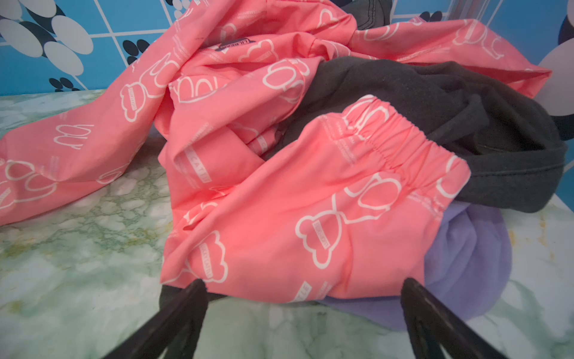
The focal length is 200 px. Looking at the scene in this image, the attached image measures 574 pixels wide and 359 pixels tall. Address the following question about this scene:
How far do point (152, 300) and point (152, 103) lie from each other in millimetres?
153

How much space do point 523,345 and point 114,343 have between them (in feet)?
0.893

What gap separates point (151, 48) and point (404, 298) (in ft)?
0.899

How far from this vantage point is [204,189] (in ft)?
0.459

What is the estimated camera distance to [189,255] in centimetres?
11.9

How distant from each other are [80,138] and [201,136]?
0.196 meters

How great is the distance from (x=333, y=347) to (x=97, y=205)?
259 millimetres

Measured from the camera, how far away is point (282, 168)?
0.120 metres

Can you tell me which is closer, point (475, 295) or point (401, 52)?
point (475, 295)

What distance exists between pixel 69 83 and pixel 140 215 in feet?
1.420

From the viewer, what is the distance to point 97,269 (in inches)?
6.68

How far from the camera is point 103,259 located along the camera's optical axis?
17.4 centimetres

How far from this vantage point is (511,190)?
0.442 feet

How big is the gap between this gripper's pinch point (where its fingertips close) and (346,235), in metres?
0.038

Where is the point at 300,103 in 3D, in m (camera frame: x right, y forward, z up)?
(-0.001, 0.156, 0.052)

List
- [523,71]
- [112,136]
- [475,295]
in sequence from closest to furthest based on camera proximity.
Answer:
[475,295], [112,136], [523,71]

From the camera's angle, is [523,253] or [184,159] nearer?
[184,159]

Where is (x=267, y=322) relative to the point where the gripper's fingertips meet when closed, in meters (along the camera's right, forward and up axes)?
(-0.023, 0.047, -0.048)

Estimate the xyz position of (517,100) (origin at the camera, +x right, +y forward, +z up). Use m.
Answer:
(0.185, 0.171, 0.060)

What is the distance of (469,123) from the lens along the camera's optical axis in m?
0.139

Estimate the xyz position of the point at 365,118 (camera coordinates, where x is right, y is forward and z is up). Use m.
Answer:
(0.038, 0.119, 0.031)

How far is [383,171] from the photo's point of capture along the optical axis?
0.116m

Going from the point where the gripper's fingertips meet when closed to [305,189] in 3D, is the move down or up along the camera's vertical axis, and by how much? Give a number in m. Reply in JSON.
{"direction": "up", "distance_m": 0.042}

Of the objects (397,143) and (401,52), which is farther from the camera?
(401,52)

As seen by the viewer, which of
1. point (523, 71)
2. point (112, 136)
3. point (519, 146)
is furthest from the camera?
point (523, 71)

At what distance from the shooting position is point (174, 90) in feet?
0.540

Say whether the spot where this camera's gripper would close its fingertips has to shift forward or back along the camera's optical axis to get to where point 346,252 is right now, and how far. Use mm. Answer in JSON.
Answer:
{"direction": "forward", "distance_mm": 19}
